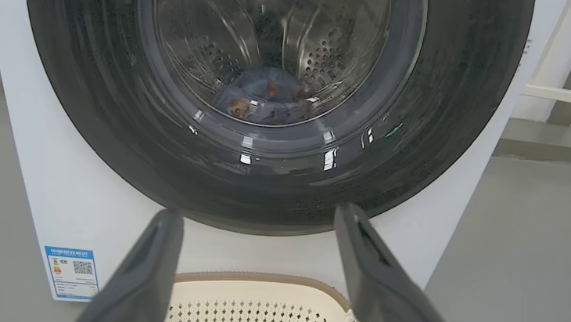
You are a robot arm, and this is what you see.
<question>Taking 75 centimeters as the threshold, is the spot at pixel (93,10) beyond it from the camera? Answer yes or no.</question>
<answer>No</answer>
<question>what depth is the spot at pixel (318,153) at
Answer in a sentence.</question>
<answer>From the viewpoint of this photo, the spot at pixel (318,153) is 46.2 centimeters away.</answer>
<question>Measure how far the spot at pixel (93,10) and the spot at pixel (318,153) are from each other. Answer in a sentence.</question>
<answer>Taking depth into account, the spot at pixel (93,10) and the spot at pixel (318,153) are 28.4 centimeters apart.</answer>
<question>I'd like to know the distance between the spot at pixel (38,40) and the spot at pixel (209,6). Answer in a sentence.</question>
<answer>The distance of the spot at pixel (38,40) from the spot at pixel (209,6) is about 17.5 centimeters.</answer>
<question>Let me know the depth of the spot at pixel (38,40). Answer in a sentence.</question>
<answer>Along the camera's viewing axis, the spot at pixel (38,40) is 34.9 centimeters out.</answer>
